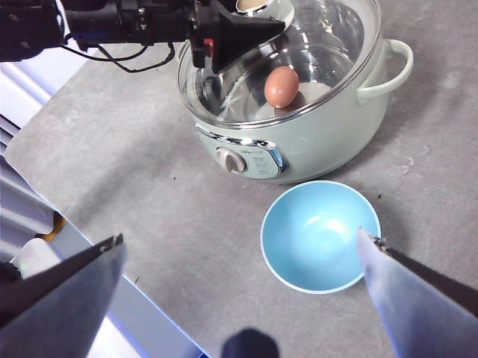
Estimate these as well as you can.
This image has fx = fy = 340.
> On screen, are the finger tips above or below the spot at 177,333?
above
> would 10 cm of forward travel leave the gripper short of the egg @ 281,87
yes
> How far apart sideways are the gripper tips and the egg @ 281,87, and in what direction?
right: 4.6 cm
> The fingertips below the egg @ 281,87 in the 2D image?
yes
